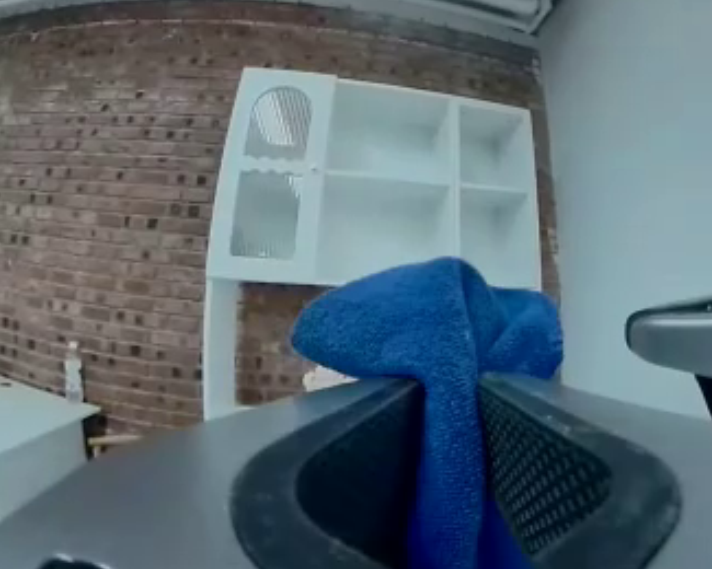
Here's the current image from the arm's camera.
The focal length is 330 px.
The camera depth at the blue cloth at (430, 340) is 110 millimetres.
The distance from the spot at pixel (255, 397) to the blue cloth at (430, 340) is 1242 millimetres.
From the spot at pixel (169, 49) to the spot at pixel (592, 182) it is 1927 millimetres.
Along the camera's viewing axis, the spot at pixel (592, 182) is 1068 millimetres out.
